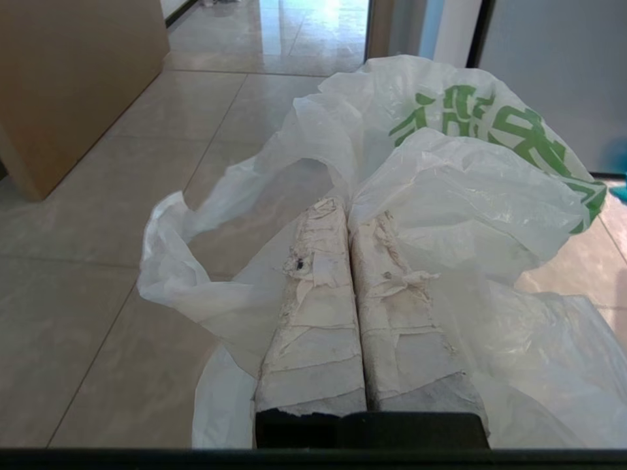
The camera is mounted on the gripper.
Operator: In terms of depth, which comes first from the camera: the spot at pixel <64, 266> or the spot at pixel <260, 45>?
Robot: the spot at pixel <64, 266>
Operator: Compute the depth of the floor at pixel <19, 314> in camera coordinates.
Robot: Maybe 93.4 centimeters.
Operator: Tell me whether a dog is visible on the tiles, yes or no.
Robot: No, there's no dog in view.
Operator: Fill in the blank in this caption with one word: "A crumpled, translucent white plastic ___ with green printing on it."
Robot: Bag
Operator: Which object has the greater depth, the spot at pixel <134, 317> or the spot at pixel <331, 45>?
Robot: I'd go with the spot at pixel <331, 45>.
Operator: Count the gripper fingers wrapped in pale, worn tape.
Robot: There are two wrapped gripper fingers.
